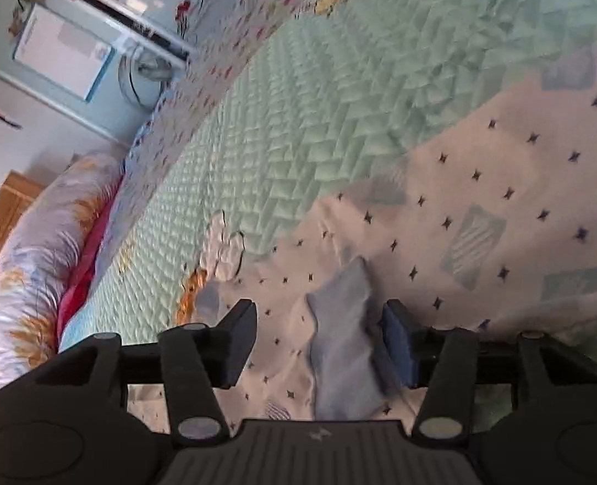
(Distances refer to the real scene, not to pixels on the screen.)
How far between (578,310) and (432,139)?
11.4 centimetres

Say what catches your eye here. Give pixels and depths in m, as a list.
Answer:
- light blue cuff (349, 347): 0.157 m
- flowery pillow (29, 270): 1.064 m

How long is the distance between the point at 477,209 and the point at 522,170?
24 millimetres

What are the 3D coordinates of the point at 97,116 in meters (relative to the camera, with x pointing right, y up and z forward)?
(-1.281, 0.767, 2.294)

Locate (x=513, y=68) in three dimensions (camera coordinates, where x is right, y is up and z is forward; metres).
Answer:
(0.100, 0.081, 0.161)

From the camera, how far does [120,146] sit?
2.399 metres

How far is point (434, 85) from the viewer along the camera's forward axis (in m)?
0.207

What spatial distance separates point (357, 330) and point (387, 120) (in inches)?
5.26

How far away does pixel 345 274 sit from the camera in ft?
0.625

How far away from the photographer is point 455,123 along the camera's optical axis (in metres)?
0.177

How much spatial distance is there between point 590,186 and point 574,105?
0.036 m

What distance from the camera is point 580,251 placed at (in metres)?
0.106

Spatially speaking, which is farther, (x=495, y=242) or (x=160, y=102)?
(x=160, y=102)

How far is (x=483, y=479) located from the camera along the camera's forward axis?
0.049m

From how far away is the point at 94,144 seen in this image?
226.4cm

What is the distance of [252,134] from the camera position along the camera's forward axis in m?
0.421

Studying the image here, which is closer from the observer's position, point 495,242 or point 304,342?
point 495,242

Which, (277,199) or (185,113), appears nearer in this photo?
(277,199)
